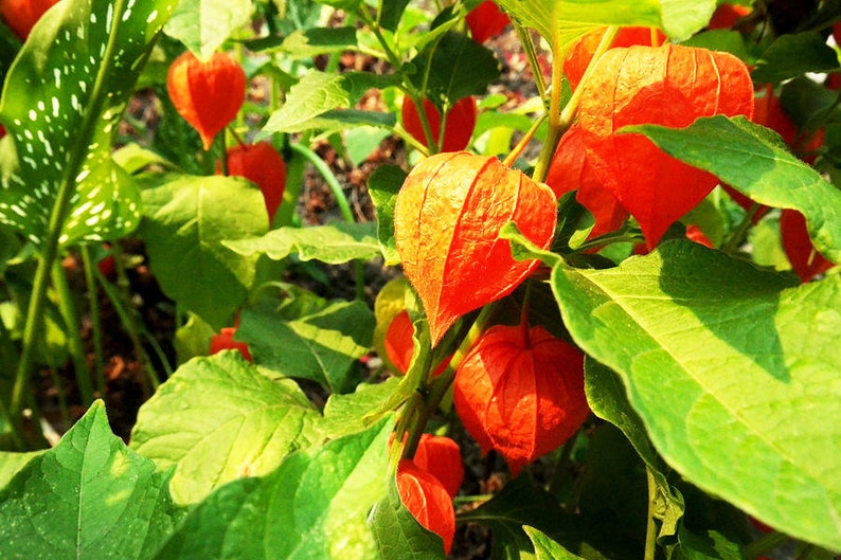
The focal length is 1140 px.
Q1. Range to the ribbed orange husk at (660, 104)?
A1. 0.32 m

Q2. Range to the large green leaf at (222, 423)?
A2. 0.40 m

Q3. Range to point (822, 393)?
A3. 0.29 m

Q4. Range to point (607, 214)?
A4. 0.37 m

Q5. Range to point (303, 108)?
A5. 0.38 m

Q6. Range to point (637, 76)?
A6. 0.32 m

